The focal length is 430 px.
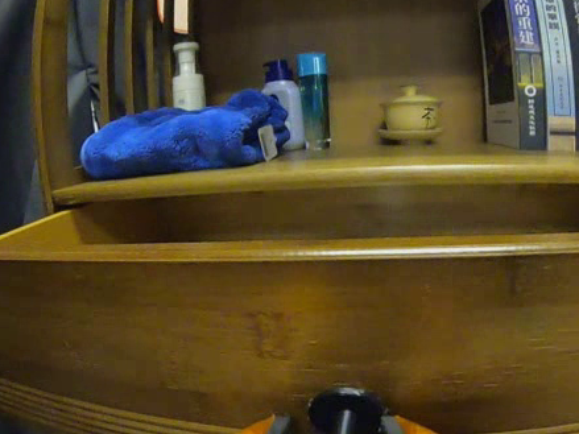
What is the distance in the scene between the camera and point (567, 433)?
13.4 cm

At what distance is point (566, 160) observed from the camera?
31.6 cm

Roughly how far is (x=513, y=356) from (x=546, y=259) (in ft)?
0.14

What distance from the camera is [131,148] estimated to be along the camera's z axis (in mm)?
377

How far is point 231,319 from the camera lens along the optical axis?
153 millimetres

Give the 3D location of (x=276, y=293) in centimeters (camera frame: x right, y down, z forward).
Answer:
(-0.5, 3.0, 14.6)

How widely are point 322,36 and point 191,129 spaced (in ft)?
1.30

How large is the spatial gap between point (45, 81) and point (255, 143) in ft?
0.71

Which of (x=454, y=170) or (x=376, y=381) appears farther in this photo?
(x=454, y=170)

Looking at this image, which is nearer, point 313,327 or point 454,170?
point 313,327

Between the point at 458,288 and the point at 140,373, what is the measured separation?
138 millimetres

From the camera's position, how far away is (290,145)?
1.967ft

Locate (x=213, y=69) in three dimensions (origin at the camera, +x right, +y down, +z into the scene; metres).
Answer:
(-0.135, -0.291, 0.697)

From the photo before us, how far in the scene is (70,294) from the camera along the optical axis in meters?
0.17

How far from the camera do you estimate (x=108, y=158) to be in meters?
0.38

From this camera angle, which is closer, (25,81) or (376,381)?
(376,381)

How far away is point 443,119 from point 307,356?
585 mm

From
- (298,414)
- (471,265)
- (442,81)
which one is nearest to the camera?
(471,265)

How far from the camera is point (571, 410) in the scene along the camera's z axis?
0.13 m

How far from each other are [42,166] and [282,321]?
1.033 ft

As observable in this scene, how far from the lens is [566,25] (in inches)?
14.98

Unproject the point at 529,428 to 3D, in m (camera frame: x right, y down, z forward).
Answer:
(0.098, 0.100, 0.139)

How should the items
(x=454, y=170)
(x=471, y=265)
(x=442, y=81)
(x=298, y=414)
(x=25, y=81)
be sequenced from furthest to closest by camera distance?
1. (x=25, y=81)
2. (x=442, y=81)
3. (x=454, y=170)
4. (x=298, y=414)
5. (x=471, y=265)
